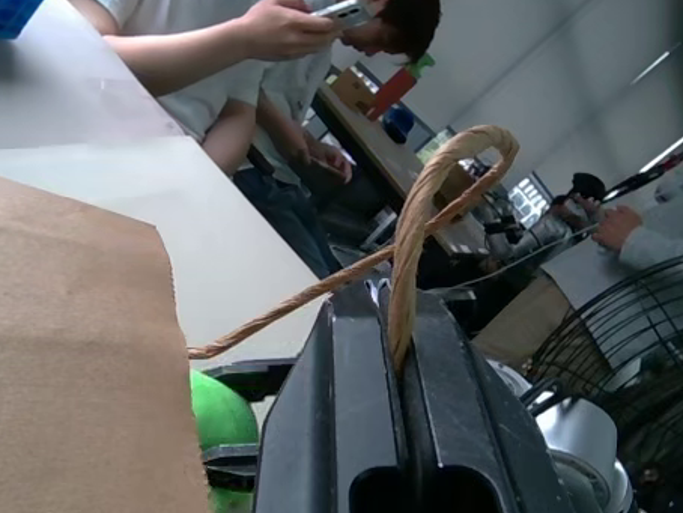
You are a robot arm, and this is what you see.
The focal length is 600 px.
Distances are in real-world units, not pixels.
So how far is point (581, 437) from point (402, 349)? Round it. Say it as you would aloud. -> Twenty-eight centimetres
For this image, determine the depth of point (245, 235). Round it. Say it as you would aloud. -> Sixty-one centimetres
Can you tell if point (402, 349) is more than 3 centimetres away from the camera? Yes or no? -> Yes
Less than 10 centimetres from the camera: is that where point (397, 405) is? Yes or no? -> Yes
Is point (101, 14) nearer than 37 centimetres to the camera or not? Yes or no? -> No
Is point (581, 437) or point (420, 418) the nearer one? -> Point (420, 418)
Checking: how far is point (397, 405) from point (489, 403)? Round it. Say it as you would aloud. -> One centimetre
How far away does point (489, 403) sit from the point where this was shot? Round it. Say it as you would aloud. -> Seven centimetres
